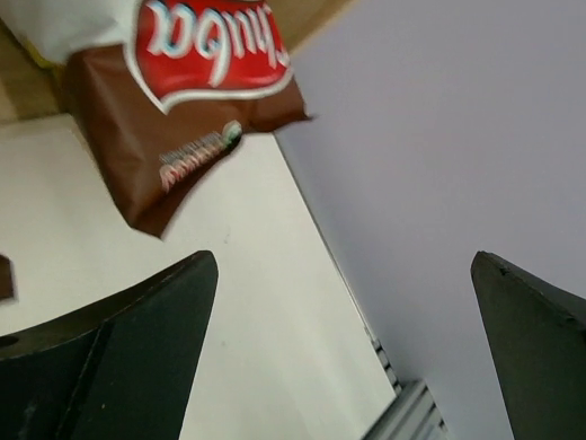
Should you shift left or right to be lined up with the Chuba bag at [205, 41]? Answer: Left.
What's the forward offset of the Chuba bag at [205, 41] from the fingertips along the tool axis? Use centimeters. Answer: 10.9 cm.
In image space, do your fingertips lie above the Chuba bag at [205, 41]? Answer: No.
